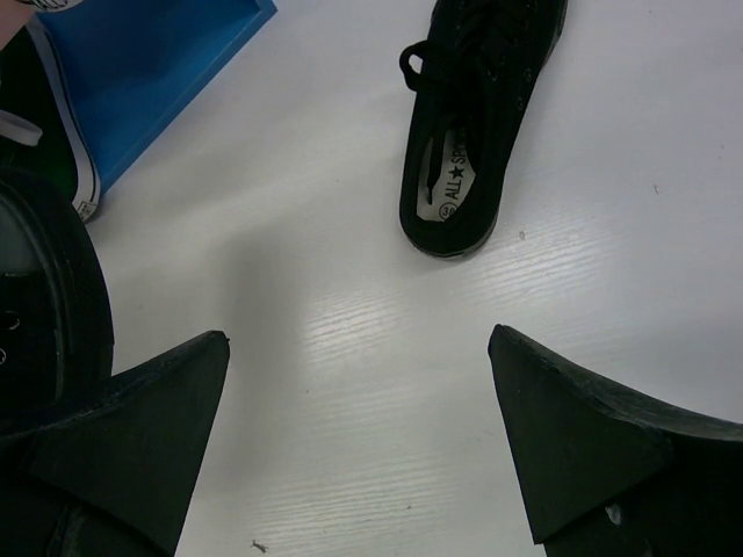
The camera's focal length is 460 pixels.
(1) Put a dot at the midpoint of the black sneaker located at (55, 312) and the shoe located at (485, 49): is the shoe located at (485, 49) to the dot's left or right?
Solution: Right
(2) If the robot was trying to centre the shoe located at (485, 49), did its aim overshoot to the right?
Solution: No
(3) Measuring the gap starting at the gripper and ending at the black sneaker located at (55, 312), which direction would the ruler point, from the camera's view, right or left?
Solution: Left
